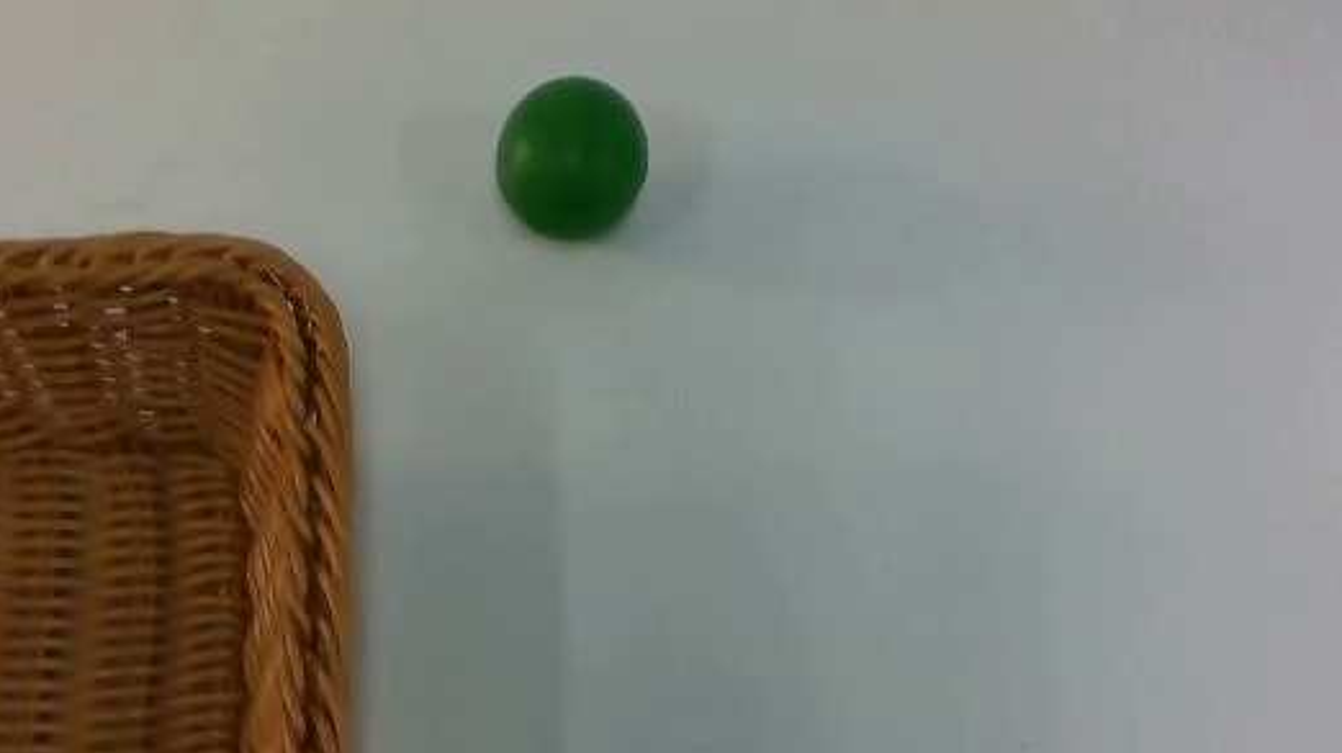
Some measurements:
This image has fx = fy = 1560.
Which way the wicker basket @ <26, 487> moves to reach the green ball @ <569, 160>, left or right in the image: right.
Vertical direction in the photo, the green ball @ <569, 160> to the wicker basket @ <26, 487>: down.
